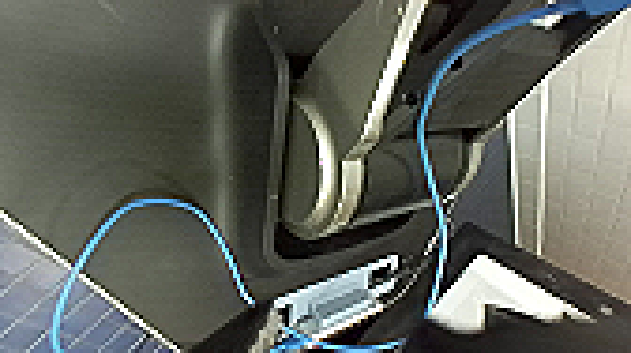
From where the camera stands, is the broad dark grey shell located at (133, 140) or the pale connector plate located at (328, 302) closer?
Looks like the broad dark grey shell.
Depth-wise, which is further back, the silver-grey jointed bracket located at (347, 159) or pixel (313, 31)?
It's pixel (313, 31).
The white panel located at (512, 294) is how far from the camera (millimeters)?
I'd say 827 mm.
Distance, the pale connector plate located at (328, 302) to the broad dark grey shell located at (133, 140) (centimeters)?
Best guess: 27 cm.
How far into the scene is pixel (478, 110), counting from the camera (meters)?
The camera is 0.24 m from pixel (478, 110).
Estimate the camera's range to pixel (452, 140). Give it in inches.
That's 11 in.
